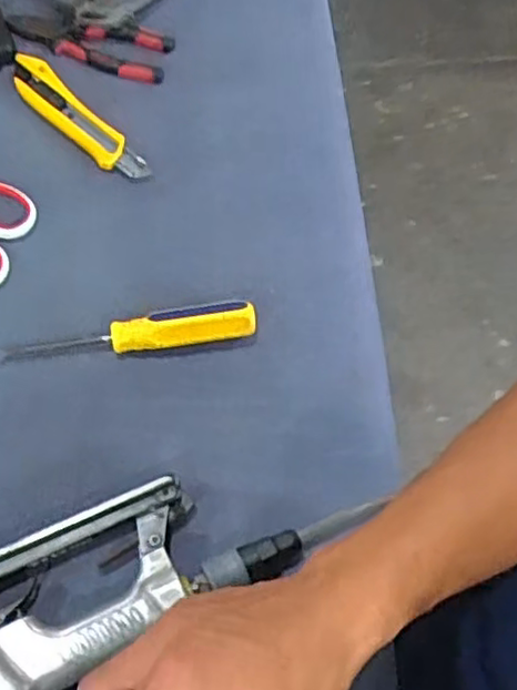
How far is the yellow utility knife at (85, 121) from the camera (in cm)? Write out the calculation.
Opposite edges: (14, 57), (143, 178)
Physical span across the view: about 15.8 cm
Span in pixels = sqrt((143 - 14)^2 + (178 - 57)^2) = 177 px
Focal length: about 740 px
Depth = focal length * physical span / span in pixels = 740 * 15.8 / 177 = 66.1 cm
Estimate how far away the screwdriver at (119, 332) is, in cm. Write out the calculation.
Opposite edges: (2, 354), (257, 318)
Physical span across the view: about 20.1 cm
Span in pixels = sqrt((257 - 2)^2 + (354 - 318)^2) = 258 px
Depth = focal length * physical span / span in pixels = 740 * 20.1 / 258 = 57.7 cm
